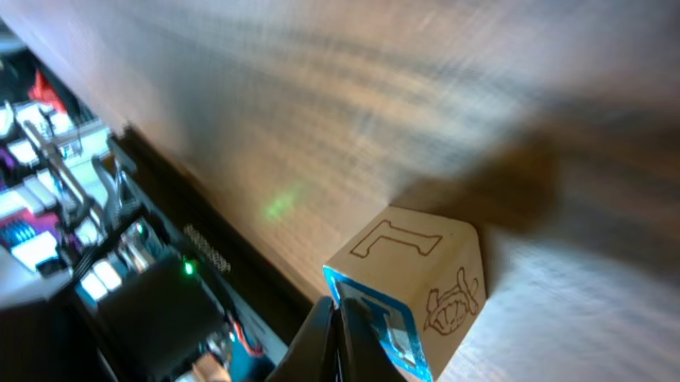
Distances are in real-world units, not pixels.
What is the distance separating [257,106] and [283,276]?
11.9 centimetres

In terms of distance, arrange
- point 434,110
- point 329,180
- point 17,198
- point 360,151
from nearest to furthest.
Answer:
point 434,110 → point 360,151 → point 329,180 → point 17,198

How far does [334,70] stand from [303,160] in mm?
43

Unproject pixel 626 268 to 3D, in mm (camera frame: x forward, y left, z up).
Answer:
(69, -58, -16)

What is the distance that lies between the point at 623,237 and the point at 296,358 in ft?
0.217

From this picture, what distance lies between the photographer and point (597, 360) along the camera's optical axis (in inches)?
3.35

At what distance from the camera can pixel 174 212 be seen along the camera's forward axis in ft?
0.767

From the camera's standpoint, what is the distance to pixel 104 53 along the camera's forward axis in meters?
0.236

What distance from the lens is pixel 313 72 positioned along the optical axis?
0.334 ft

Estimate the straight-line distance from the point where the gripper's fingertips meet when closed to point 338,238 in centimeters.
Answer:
5.0

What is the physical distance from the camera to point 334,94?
10.1 centimetres

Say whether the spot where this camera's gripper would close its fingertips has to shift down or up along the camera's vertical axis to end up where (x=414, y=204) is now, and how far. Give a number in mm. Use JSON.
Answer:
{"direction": "up", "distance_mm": 30}

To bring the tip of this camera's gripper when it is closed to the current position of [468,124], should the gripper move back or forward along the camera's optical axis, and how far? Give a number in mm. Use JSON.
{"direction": "back", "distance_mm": 19}

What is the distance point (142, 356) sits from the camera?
7.57 inches

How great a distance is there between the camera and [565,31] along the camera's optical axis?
0.056 meters

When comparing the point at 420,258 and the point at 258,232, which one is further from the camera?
the point at 258,232

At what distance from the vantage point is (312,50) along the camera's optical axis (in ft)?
0.318

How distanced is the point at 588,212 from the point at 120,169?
321 mm

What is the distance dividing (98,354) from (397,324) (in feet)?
0.584

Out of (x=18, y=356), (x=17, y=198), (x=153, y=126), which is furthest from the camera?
(x=17, y=198)

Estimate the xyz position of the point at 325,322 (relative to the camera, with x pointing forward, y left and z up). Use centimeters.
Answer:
(7.6, 0.2, -2.9)

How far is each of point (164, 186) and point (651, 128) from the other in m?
0.268

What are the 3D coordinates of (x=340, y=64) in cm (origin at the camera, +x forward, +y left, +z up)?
(9.3, -0.1, 3.4)

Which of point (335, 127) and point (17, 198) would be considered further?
point (17, 198)

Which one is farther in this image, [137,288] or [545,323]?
[137,288]

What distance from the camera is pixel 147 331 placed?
19.5 centimetres

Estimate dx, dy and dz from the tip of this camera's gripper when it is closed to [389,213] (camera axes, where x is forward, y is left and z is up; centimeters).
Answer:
(1.0, -1.6, 2.7)
